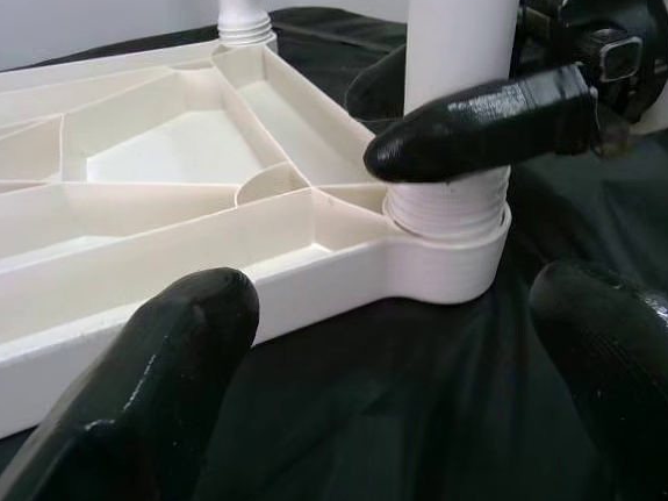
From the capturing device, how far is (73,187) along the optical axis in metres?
0.201

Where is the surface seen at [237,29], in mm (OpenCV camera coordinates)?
(-73, -168, 360)

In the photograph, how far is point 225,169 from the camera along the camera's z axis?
25.8 cm

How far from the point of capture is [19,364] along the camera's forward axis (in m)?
0.128

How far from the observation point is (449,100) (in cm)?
12.3

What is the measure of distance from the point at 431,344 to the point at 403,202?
0.050 metres

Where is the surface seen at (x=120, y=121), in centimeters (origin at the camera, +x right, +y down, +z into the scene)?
(-13.2, -8.0, 29.5)

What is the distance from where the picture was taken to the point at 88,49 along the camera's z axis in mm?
476

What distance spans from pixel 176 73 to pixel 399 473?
29.8 centimetres

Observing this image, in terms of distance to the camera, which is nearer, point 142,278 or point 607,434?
point 607,434

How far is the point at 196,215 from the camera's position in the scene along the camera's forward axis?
0.653ft

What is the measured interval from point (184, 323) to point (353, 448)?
0.087 m

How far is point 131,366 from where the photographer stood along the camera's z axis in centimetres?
6.2

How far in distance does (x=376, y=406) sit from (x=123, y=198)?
13.4 cm

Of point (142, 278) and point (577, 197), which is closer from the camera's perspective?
point (142, 278)

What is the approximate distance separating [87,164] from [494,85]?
23.4 cm

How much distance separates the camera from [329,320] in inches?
6.88

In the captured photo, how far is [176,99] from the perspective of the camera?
0.322 metres

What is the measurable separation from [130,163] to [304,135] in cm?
10.1

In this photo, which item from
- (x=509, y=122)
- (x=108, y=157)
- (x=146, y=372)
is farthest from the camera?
(x=108, y=157)

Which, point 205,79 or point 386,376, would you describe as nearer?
point 386,376

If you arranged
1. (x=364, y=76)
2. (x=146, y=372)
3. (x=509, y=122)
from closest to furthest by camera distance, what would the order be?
(x=146, y=372), (x=509, y=122), (x=364, y=76)

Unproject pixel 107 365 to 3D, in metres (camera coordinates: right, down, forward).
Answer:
(-0.030, 0.015, 0.064)
